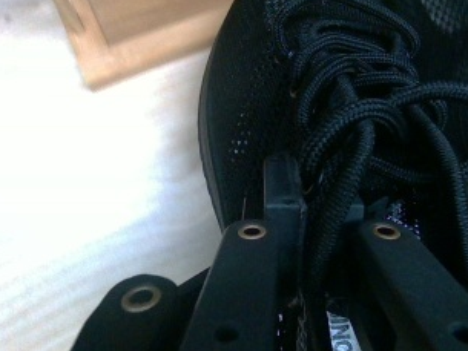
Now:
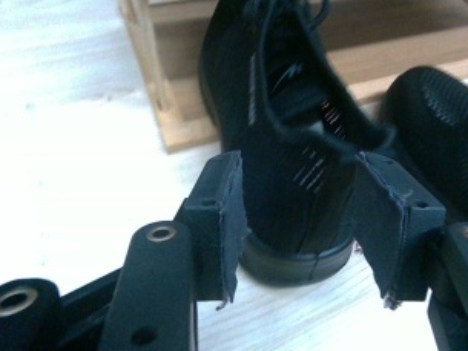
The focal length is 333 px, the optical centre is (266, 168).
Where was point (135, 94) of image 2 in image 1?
[41, 8]
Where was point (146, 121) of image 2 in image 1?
[59, 50]
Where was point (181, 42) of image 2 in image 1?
out of view
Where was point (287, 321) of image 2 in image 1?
hidden
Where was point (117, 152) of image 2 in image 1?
[28, 95]
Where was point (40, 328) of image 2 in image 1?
on the gripper
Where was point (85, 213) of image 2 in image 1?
[0, 178]
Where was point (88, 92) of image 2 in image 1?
out of view
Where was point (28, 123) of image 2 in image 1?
out of view
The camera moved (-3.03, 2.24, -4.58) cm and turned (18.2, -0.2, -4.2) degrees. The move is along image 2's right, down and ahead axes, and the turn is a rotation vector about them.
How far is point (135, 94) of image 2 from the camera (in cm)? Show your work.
Match in image 1: (41, 8)
Lens distortion: small
Corrected for the turn = (41, 8) rotated by (-18.2, 0.2, 4.2) degrees = (72, 111)
Parallax in x = 72 - 135 = -63 px
Pixels from centre = 72 - 266 = -194 px
Depth = (focal length · move right - pixels from centre · move ahead) / parallax = (333 · (-3.03) - (-194) · (-4.58)) / (-63) = (-1008.99 - 888.52) / (-63) = -1897.51 / (-63) = 30.1 cm
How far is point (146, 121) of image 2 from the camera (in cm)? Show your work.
Match in image 1: (59, 50)
Lens distortion: small
Corrected for the turn = (59, 50) rotated by (-18.2, 0.2, 4.2) degrees = (79, 147)
Parallax in x = 79 - 146 = -67 px
Pixels from centre = 79 - 266 = -187 px
Depth = (focal length · move right - pixels from centre · move ahead) / parallax = (333 · (-3.03) - (-187) · (-4.58)) / (-67) = (-1008.99 - 856.46) / (-67) = -1865.45 / (-67) = 27.8 cm
